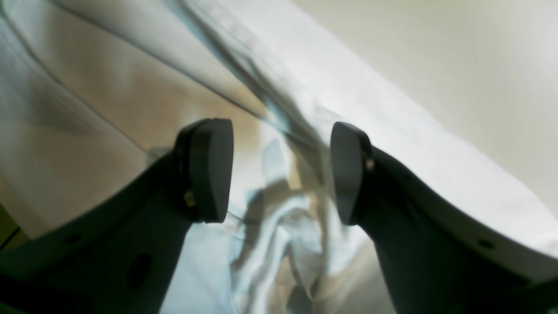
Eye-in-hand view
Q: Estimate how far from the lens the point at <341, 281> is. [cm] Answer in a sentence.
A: The point at <341, 281> lies at roughly 18.5cm from the camera.
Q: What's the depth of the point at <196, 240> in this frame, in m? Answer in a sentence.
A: Seen from the camera, the point at <196, 240> lies at a depth of 0.187m.
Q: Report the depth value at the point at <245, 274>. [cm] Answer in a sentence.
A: The range from the camera to the point at <245, 274> is 18.5cm.
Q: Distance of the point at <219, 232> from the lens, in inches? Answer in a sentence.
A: The camera sees the point at <219, 232> at a depth of 7.4in.
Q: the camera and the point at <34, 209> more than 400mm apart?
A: no
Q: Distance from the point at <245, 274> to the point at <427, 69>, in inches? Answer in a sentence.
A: The point at <427, 69> and the point at <245, 274> sit about 8.5in from each other.
